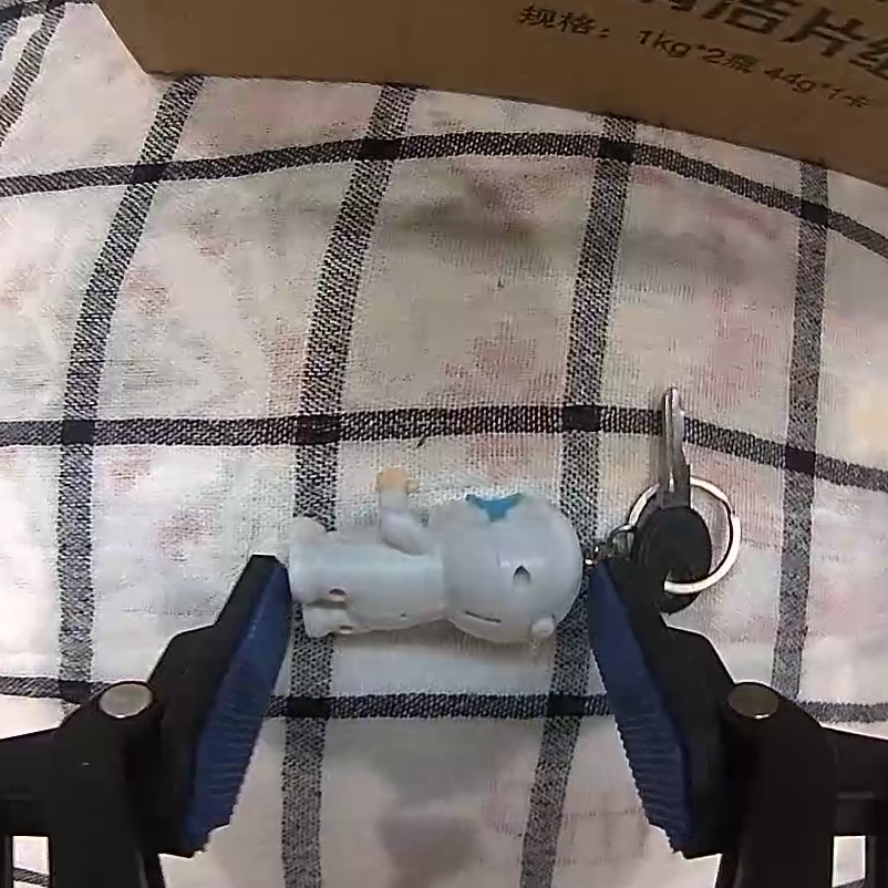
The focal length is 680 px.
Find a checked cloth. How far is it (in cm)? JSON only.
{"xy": [32, 329], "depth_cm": 13.2}
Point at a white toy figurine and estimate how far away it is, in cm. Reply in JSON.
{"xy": [499, 568], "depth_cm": 10.7}
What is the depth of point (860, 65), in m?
0.097
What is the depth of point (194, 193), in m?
0.137
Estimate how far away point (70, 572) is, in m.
0.128
